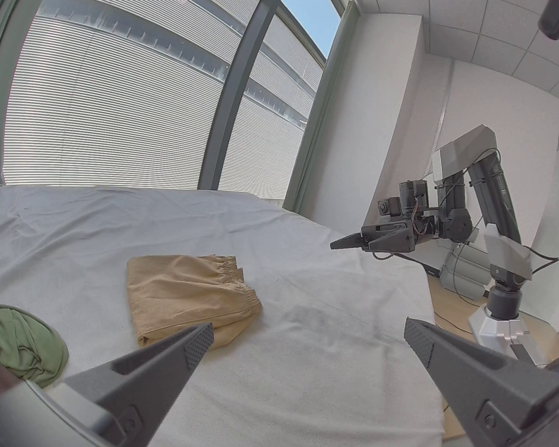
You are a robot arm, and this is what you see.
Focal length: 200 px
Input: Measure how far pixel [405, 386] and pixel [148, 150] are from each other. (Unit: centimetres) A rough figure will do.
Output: It comes to 152 cm.
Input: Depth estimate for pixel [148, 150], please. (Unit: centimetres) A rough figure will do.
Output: Around 111 cm.
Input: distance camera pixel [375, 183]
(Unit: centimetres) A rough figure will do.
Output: Somewhere near 189 cm.
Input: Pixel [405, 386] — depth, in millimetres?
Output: The camera is 267 mm from pixel [405, 386].
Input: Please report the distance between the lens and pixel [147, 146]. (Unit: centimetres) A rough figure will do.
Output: 109 cm or so.
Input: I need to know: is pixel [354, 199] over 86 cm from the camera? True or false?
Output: true
